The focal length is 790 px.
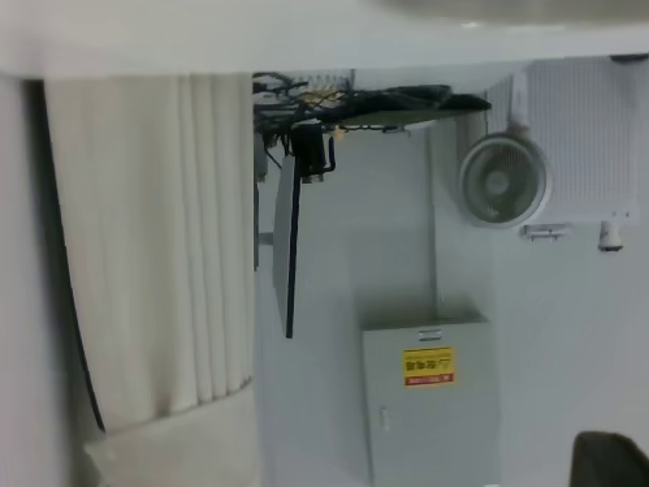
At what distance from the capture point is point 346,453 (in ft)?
10.017

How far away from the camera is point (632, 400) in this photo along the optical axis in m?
3.061

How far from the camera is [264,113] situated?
1.826 meters

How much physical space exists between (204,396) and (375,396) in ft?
7.288

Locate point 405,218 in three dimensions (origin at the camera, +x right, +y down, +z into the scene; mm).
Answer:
(309, -98, 3029)

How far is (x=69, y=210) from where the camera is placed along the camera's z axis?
0.763 metres

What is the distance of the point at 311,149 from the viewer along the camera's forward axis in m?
2.267

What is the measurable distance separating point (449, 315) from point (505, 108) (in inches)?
31.80

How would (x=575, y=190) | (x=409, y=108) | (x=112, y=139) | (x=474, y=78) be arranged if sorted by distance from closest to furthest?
(x=112, y=139) < (x=474, y=78) < (x=409, y=108) < (x=575, y=190)

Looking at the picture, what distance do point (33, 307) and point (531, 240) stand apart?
8.309 feet

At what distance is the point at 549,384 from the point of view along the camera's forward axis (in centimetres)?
305.2

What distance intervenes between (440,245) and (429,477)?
2.909 ft

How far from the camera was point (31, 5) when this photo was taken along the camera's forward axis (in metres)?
0.489

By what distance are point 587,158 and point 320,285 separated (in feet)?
3.635

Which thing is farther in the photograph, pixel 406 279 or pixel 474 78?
pixel 406 279

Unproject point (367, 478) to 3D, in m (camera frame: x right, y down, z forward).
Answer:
(0.167, 0.919, 3.061)

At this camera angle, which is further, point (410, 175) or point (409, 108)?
point (410, 175)

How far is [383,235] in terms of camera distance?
3.031m

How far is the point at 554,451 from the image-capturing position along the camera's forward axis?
10.038ft

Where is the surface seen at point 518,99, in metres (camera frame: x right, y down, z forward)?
(0.682, -0.506, 2.794)

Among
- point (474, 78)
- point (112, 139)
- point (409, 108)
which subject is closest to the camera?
point (112, 139)

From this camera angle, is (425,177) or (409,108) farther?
(425,177)

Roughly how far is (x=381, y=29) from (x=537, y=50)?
194 millimetres
